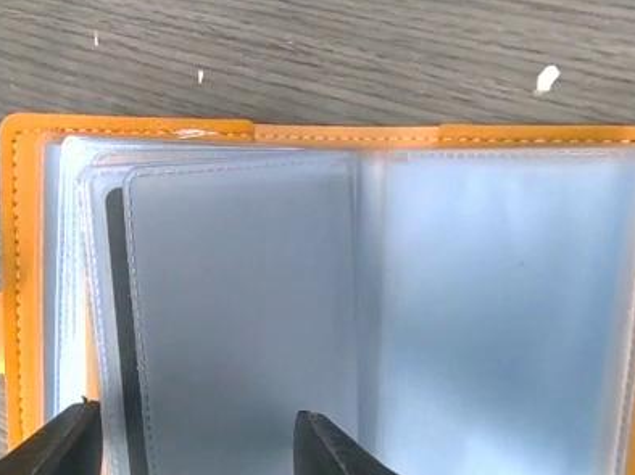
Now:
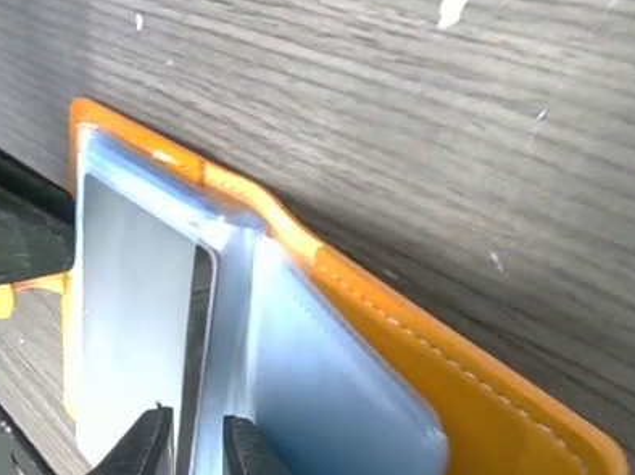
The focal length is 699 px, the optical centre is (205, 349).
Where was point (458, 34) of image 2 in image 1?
[549, 99]
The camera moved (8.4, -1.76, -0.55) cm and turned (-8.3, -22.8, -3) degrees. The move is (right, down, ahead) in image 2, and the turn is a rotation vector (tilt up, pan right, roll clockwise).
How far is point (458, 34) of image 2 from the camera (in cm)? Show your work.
Match in image 1: (549, 99)
Lens distortion: small
Without the rotation = (549, 99) rotated by (8.3, 22.8, 3) degrees = (1093, -115)
Shift in x = 1093 - 458 = 635 px
Pixels from centre = 1093 - 205 = 888 px
Depth = (focal length * move right - pixels from centre * move ahead) / shift = (699 * 8.4 - 888 * (-0.55)) / 635 = (5871.6 - (-488.4)) / 635 = 6360 / 635 = 10.0 cm
